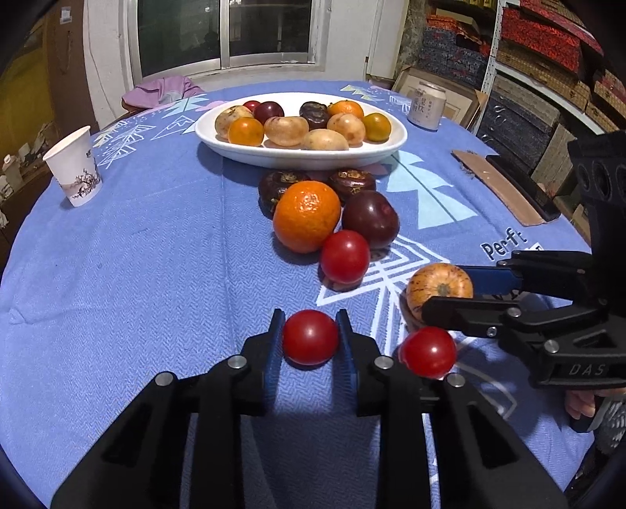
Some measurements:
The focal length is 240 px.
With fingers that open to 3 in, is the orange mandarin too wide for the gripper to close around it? No.
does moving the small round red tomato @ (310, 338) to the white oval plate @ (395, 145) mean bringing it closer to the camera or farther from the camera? Farther.
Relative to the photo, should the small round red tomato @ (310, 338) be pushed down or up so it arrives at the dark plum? Up.
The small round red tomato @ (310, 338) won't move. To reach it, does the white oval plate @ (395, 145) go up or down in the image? Down.
